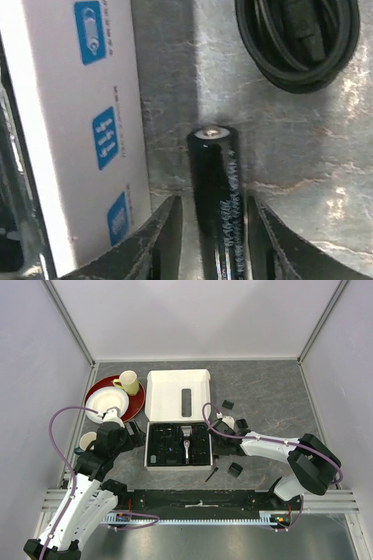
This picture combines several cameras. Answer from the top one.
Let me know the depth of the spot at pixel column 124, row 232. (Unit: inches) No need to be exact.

5in

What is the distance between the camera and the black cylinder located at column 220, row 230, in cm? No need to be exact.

14cm

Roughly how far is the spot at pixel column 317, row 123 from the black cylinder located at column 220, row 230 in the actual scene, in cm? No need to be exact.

5cm

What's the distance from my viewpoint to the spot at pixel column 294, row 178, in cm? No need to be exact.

14cm

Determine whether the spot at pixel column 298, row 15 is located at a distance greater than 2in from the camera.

yep

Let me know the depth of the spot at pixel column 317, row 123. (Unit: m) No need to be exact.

0.13m

